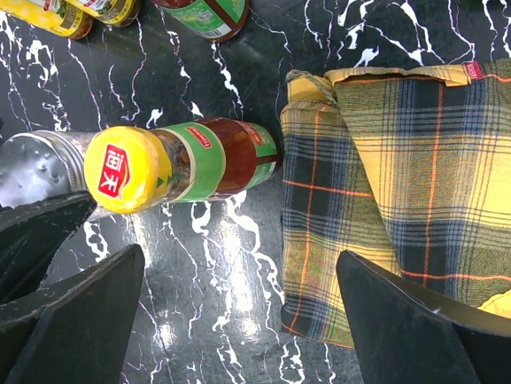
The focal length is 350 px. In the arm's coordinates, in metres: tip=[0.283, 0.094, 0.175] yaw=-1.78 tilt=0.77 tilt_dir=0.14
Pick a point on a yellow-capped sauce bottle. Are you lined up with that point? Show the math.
Yellow-capped sauce bottle: at (49, 13)
Where the gripper would land if lowered straight down: (293, 211)
Offset right in the picture ≈ -0.197 m
Offset up in the picture ≈ 0.163 m
Picture right, in the arm's axes = (cos(yaw), sin(yaw)) = (cos(-1.78), sin(-1.78)) = (-0.208, -0.978)
Picture up, in the arm's axes = (-sin(yaw), cos(yaw)) = (0.978, -0.208)
Move = offset right × picture right + offset up × picture up = -0.197 × (-0.208, -0.978) + 0.163 × (0.978, -0.208) = (0.200, 0.159) m
Target = tip + move = (0.283, 0.094) + (0.200, 0.159) = (0.483, 0.253) m
Distance to move = √(0.200² + 0.159²) = 0.256 m
Lined up (within 0.02 m)? 0.256 ≥ 0.02, so no
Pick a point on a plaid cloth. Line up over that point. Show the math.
Plaid cloth: at (403, 160)
Where the gripper would land if lowered straight down: (293, 211)
Offset right in the picture ≈ 0.076 m
Offset up in the picture ≈ 0.040 m
Picture right, in the arm's axes = (cos(yaw), sin(yaw)) = (cos(-1.78), sin(-1.78)) = (-0.208, -0.978)
Picture up, in the arm's axes = (-sin(yaw), cos(yaw)) = (0.978, -0.208)
Move = offset right × picture right + offset up × picture up = 0.076 × (-0.208, -0.978) + 0.040 × (0.978, -0.208) = (0.023, -0.083) m
Target = tip + move = (0.283, 0.094) + (0.023, -0.083) = (0.306, 0.011) m
Distance to move = √(0.023² + (-0.083)²) = 0.086 m
Lined up to begin with (within 0.02 m)? 0.086 ≥ 0.02, so no
